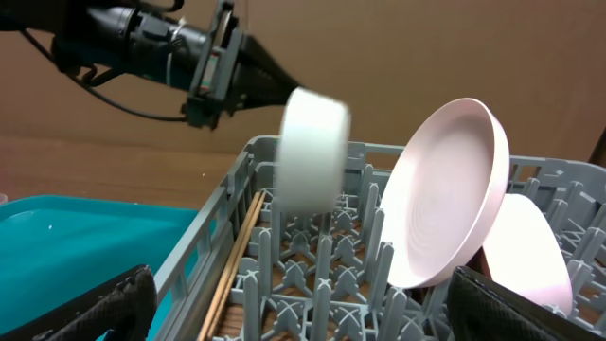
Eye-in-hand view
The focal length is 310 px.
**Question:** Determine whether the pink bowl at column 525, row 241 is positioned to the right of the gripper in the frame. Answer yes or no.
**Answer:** yes

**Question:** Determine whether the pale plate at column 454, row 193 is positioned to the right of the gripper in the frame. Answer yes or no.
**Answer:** yes

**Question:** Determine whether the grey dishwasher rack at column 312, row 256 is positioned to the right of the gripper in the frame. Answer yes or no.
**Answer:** yes

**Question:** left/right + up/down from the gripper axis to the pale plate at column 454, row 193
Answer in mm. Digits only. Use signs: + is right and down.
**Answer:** 135, 61

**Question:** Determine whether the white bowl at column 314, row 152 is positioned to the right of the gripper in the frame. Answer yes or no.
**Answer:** yes

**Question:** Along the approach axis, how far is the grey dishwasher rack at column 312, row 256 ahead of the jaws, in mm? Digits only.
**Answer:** 204

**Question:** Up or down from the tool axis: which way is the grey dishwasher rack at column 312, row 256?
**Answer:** down

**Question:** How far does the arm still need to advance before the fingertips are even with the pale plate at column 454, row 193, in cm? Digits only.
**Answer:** 16.7

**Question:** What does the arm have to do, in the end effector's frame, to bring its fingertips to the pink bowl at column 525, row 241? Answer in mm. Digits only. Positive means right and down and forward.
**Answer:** 161, 66, 107

